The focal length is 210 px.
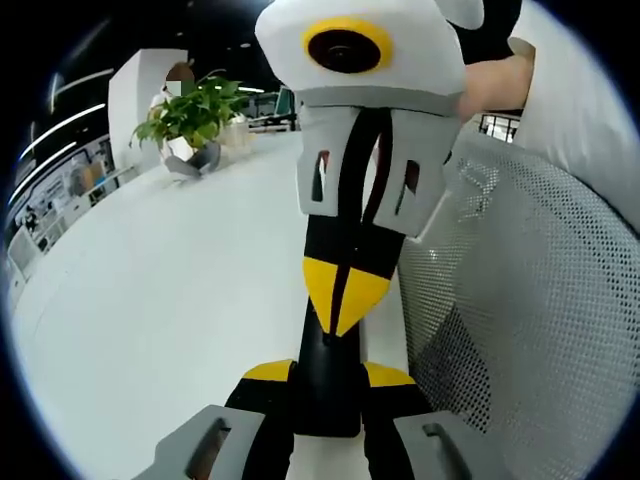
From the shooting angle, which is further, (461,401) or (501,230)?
(501,230)

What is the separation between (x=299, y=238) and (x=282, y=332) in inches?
4.76

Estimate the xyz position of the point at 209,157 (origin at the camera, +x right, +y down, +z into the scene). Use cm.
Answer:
(-34.0, -27.9, 47.6)

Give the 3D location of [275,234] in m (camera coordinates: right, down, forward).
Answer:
(-0.066, -0.026, 0.246)

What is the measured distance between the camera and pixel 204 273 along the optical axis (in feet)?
0.62

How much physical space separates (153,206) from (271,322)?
1.379ft

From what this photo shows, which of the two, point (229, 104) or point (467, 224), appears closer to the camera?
point (467, 224)

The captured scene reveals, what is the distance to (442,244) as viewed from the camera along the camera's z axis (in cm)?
18.3

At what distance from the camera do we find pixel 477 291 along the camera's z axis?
5.19 inches

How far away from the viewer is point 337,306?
12.3cm

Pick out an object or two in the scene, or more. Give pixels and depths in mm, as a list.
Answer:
- black remote [325, 400]: 91 mm
- potted plant [185, 115]: 380 mm
- white table [170, 300]: 158 mm

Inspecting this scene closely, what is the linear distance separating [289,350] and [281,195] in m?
0.27

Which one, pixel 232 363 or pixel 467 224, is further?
pixel 467 224

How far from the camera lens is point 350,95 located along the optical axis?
2.88 inches

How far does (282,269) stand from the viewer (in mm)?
199

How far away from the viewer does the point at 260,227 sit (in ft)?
0.84

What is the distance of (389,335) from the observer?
14.5 cm

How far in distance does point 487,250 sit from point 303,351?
15.7 cm
